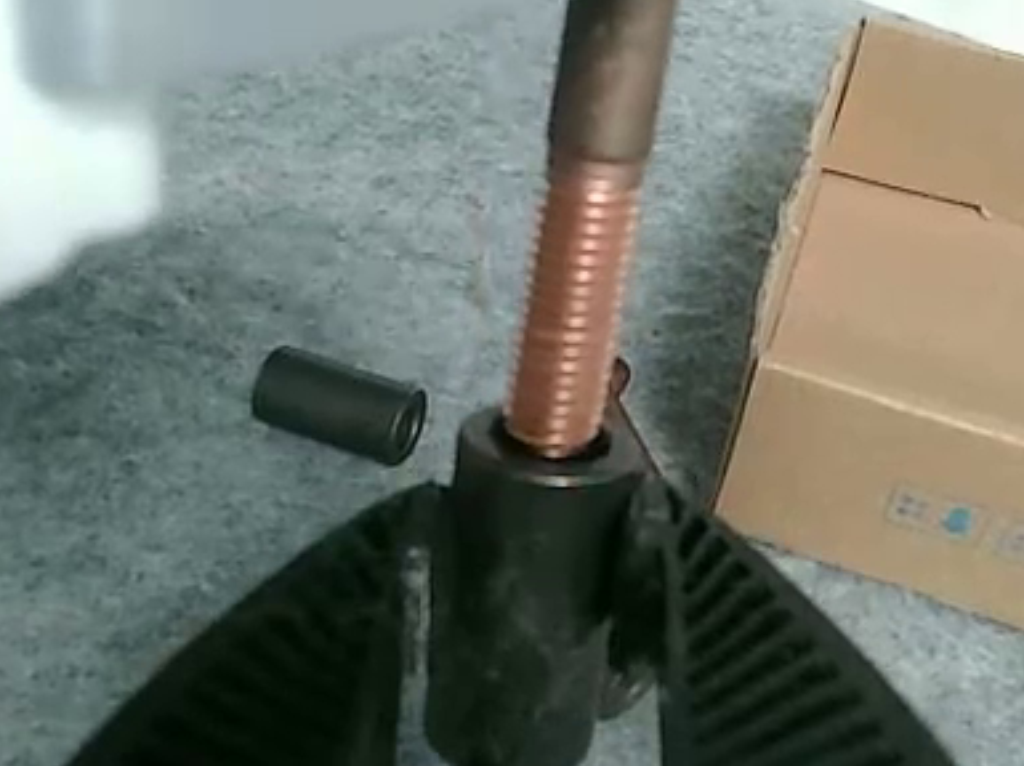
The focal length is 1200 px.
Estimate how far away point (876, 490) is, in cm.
23.3
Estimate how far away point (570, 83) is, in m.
0.11
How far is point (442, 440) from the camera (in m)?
0.27
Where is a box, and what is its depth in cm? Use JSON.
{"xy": [964, 448], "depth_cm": 22.0}
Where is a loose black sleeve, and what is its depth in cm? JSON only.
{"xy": [341, 402], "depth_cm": 25.4}
